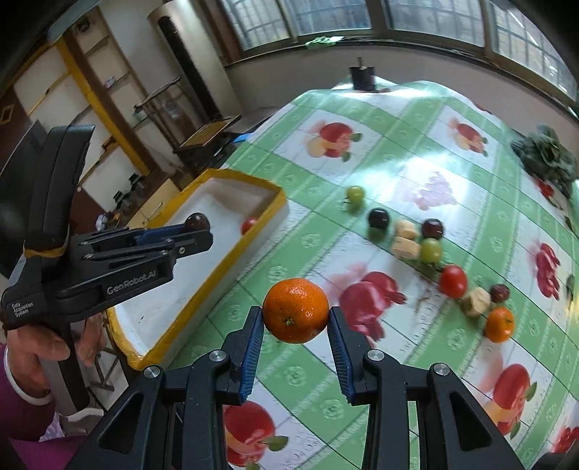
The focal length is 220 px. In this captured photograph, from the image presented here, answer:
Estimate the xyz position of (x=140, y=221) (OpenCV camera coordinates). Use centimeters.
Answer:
(-118.6, -27.4, 145.1)

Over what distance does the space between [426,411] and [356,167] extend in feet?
1.096

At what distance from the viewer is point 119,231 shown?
0.523 feet

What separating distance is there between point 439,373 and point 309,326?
0.067 metres

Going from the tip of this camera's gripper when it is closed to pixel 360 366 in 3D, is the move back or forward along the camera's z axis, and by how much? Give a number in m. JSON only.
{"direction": "back", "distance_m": 0.055}

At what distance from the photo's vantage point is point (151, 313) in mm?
276

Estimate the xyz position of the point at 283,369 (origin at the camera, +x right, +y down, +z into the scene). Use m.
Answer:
(-0.008, 0.112, 0.202)

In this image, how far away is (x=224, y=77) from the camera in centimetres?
136.2

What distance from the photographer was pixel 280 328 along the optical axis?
111 mm

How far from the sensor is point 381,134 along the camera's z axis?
32.1 cm

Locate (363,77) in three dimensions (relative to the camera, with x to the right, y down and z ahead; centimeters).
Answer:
(16.3, -39.9, 35.9)

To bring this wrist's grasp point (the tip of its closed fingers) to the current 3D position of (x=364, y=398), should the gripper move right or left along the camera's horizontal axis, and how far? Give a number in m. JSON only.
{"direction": "right", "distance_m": 0.025}

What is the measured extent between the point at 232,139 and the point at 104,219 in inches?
50.53

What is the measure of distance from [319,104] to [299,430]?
51.7 cm

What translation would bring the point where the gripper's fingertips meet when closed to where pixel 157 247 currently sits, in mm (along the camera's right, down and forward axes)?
(-91, -43, 2)

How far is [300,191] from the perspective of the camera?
327 mm

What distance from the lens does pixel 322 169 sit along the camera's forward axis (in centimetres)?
33.3

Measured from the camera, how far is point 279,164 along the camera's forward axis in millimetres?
356

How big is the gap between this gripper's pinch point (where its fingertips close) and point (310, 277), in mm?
121

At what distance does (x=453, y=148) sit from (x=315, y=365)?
412 mm

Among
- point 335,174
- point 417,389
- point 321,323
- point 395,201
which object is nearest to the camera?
point 417,389

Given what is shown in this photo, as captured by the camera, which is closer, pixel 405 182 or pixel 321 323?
pixel 321 323

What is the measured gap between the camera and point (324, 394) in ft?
0.586

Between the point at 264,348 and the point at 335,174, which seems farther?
the point at 335,174

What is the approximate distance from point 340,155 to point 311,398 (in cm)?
34.1

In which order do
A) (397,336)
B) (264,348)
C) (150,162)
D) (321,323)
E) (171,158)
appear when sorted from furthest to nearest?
(171,158)
(150,162)
(264,348)
(397,336)
(321,323)

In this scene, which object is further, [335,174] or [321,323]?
[335,174]
